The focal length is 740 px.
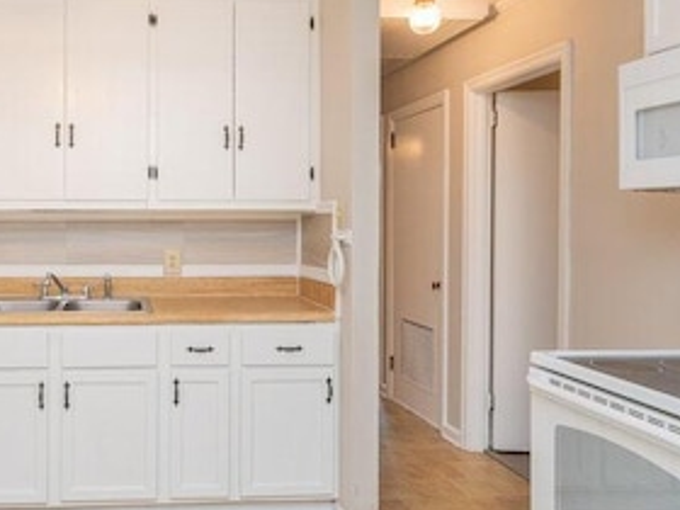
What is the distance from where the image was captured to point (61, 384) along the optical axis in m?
2.87

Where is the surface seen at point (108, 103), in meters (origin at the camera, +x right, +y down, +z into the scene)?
(-1.03, -0.68, 3.13)

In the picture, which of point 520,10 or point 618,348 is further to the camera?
point 520,10

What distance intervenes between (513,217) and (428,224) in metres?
0.58

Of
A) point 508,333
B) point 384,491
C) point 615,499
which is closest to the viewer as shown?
point 615,499

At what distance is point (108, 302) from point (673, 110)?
2356 millimetres

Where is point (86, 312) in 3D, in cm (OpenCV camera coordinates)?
(-113, 26, 314)

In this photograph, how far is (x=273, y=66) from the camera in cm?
333

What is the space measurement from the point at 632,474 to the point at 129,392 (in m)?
1.81

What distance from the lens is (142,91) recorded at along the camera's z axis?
3.17 meters

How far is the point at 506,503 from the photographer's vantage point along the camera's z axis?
3640mm

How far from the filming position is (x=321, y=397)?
10.5 feet

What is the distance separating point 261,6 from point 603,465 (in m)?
2.27

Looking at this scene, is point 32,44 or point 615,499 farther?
point 32,44

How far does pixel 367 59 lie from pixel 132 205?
1180 millimetres

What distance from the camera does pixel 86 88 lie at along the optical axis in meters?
3.10

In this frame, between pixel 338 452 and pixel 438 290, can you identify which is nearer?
pixel 338 452

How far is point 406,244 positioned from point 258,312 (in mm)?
2027

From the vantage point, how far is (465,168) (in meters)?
4.33

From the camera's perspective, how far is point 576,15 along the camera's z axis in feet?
10.9

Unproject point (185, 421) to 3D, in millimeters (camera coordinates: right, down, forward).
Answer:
(-647, 688, 3028)

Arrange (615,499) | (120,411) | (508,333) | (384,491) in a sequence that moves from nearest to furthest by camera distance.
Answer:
1. (615,499)
2. (120,411)
3. (384,491)
4. (508,333)

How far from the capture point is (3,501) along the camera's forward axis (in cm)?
283
